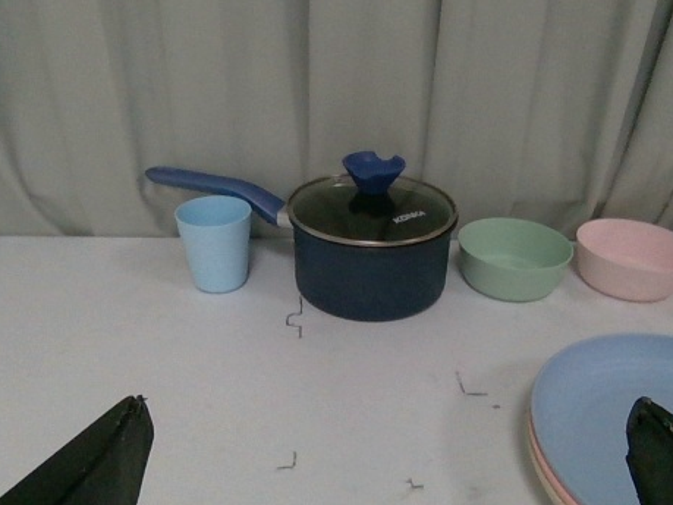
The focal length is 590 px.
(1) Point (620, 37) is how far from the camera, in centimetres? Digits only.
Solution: 58.2
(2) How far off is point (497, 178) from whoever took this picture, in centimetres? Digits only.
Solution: 66.1
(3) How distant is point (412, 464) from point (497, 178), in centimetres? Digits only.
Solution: 36.2
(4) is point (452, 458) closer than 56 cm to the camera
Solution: Yep
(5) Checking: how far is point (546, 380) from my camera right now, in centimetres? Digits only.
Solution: 43.8
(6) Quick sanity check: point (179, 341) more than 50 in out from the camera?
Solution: Nope
